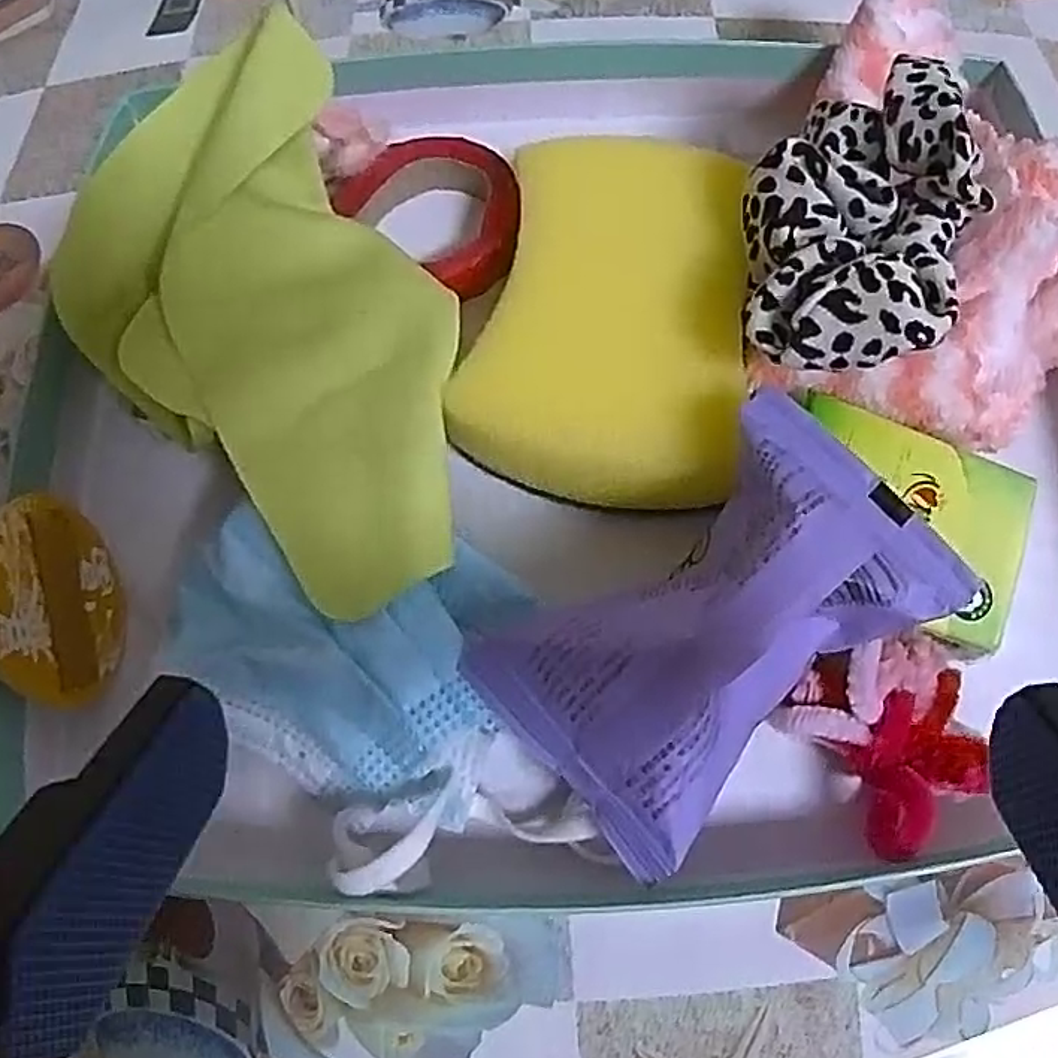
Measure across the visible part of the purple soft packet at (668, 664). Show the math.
Real span ~ 9.0 cm
Endpoints: (555, 769), (875, 476)
Span in the image = sqrt((875 - 555)**2 + (769 - 476)**2) = 434 px
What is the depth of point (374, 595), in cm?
18.7
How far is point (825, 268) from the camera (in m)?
0.194
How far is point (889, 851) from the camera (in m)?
0.178
